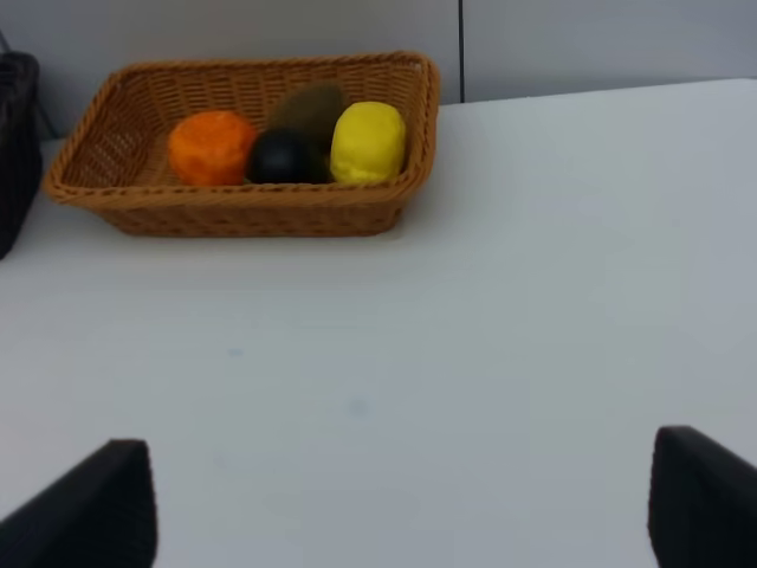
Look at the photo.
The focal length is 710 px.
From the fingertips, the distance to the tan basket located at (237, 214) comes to forty-four centimetres.
